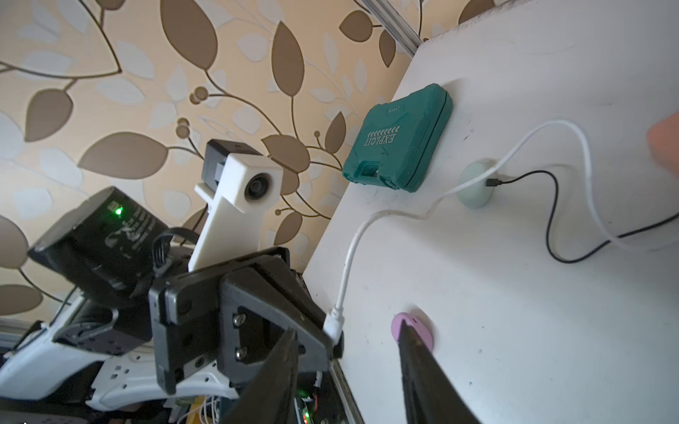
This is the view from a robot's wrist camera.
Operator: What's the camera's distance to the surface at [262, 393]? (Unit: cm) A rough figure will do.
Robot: 7cm.
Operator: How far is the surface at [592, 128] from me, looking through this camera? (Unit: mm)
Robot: 253mm.
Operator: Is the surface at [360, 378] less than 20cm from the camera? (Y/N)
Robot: N.
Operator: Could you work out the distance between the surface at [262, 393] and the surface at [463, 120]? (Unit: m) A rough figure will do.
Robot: 0.45m.
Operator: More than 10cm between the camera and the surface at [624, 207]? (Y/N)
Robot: Y.
